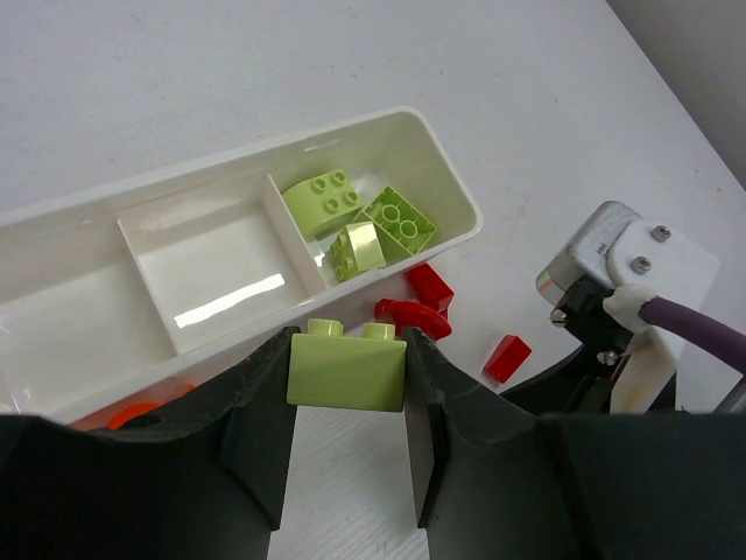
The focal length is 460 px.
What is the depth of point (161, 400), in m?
0.252
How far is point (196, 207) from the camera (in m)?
0.266
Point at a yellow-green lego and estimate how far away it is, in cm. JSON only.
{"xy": [338, 372], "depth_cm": 12.5}
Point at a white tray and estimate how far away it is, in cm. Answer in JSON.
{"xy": [164, 265], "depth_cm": 27.2}
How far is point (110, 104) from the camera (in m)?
0.295
